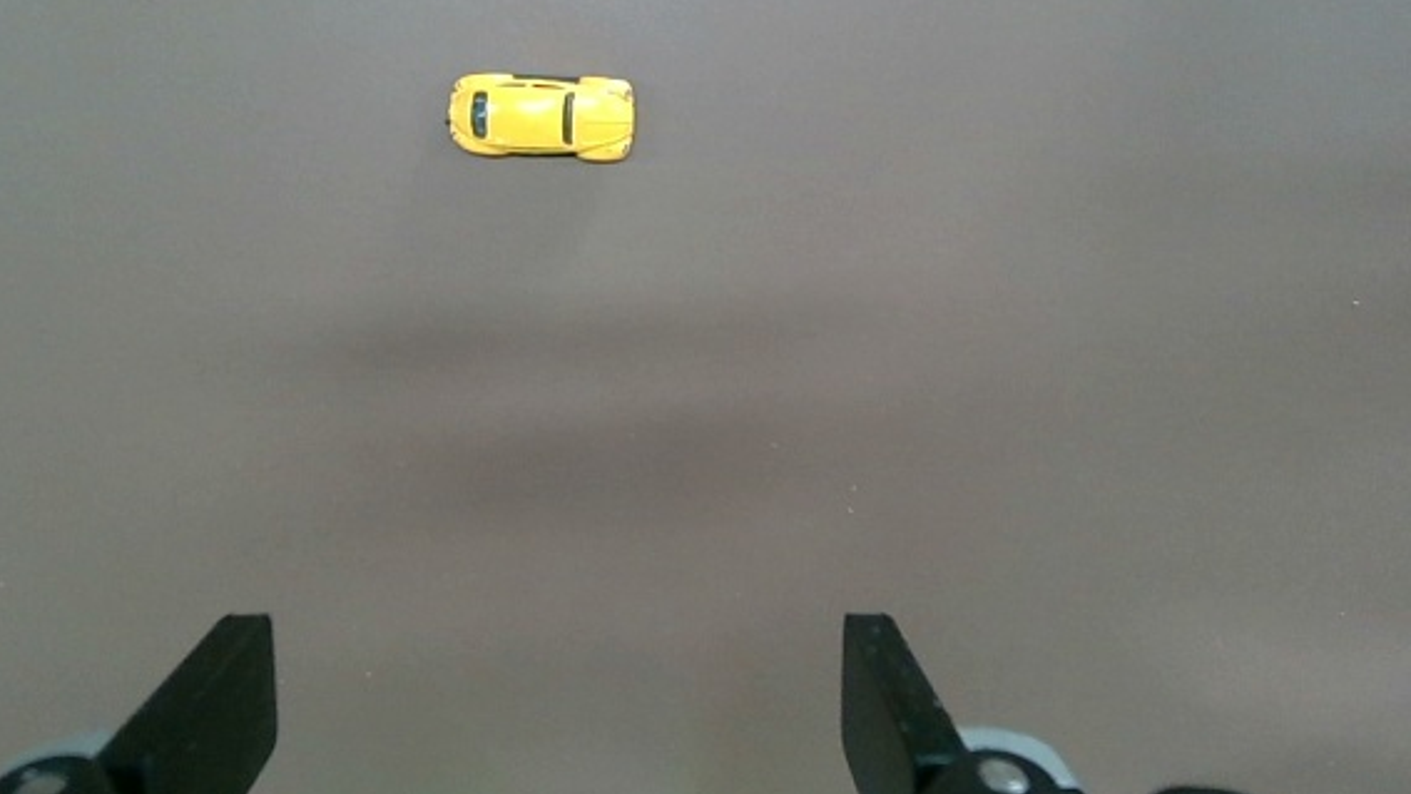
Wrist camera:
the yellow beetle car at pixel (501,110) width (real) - 4.3cm
